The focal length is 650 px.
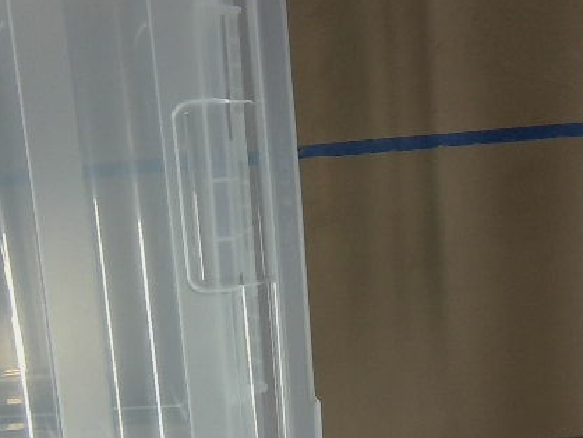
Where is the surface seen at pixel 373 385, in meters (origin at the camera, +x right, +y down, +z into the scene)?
(0.062, 0.127, 0.491)

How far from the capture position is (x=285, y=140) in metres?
0.294

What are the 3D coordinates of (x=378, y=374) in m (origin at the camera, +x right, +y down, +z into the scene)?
(0.066, 0.118, 0.491)

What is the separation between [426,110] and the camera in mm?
475

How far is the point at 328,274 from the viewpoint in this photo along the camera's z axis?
1.580ft

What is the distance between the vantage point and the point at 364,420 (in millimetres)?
493

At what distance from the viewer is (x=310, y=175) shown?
0.474 metres

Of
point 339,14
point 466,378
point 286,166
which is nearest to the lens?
point 286,166

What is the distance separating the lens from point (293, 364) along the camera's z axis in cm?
32.0

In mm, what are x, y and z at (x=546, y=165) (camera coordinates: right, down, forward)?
(185, -39, 484)

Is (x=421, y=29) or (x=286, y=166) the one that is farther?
(x=421, y=29)

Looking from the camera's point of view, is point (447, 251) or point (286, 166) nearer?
point (286, 166)

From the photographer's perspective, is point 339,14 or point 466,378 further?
point 466,378

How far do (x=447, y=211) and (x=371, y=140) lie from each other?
76mm

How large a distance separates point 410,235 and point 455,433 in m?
0.159

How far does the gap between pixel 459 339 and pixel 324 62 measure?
228mm

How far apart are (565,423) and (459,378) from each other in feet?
0.302

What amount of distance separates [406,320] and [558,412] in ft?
0.463

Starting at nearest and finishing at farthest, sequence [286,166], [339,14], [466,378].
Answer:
[286,166] → [339,14] → [466,378]

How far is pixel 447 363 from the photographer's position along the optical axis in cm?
49.3

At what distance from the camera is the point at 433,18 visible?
469mm

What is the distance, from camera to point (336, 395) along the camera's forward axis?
490 mm

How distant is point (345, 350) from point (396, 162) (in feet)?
0.475
